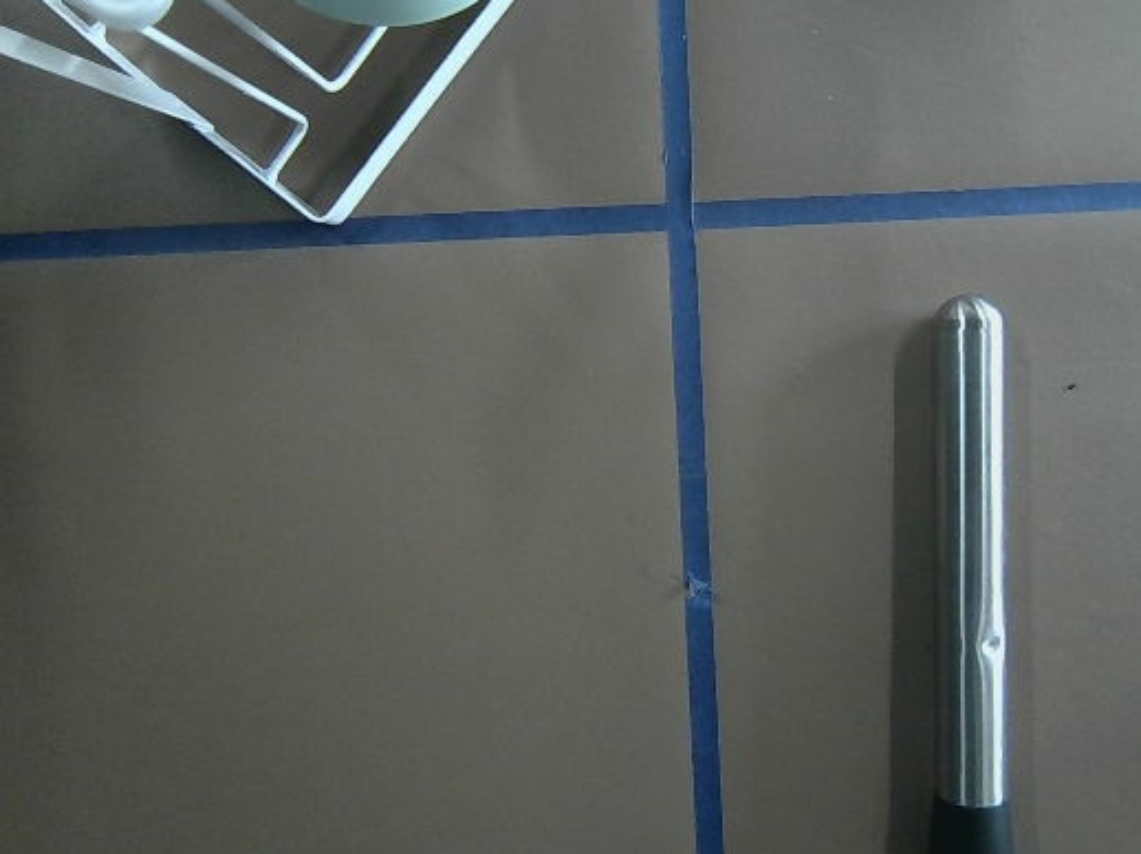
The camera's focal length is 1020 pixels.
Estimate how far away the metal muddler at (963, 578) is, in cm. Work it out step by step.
Physical size ≈ 2.2 cm
Opposite edges: (939, 578), (1003, 578)
Apparent size = 1003 - 939 = 64 px
Depth = focal length * physical size / apparent size = 1020 * 2.2 / 64 = 35.1 cm
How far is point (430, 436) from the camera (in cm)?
36.1
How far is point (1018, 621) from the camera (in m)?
0.365
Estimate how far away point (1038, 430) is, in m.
0.363
